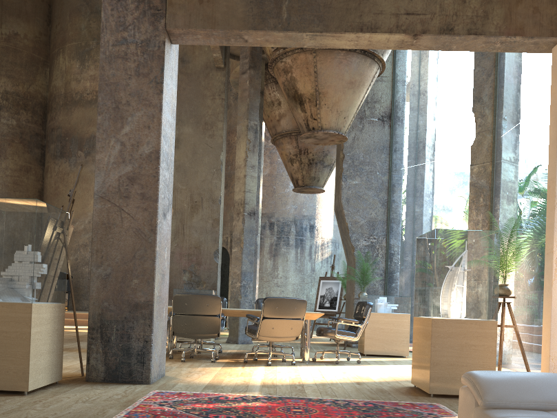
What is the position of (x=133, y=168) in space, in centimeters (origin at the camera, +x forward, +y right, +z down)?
(572, -135, -38)

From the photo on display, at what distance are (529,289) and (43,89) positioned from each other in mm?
21593

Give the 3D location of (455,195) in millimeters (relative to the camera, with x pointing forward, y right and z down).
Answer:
(36872, 10495, -754)

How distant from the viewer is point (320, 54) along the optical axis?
10.0 meters

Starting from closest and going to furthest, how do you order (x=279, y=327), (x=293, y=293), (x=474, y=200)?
(x=279, y=327) → (x=474, y=200) → (x=293, y=293)

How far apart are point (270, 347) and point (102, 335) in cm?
294

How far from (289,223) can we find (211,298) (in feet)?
38.4

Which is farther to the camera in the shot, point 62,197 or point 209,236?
point 62,197

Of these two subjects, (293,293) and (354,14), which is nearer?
(354,14)

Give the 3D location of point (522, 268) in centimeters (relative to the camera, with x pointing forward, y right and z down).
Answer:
(2772, 1102, 273)

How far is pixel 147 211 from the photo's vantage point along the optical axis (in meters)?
5.65

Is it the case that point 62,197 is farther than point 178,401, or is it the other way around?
point 62,197

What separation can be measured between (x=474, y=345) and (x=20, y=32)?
65.6 feet

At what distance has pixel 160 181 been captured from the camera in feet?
18.9

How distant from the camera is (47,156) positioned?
20.7m

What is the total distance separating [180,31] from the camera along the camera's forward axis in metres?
5.95

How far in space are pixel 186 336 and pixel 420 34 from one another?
4448 mm

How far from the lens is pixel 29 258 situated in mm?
27539

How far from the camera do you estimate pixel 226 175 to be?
1998 centimetres

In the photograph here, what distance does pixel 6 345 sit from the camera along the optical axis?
456cm

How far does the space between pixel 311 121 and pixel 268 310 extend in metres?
3.98

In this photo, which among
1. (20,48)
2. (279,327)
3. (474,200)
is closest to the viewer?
(279,327)

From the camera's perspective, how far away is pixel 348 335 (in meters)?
8.29
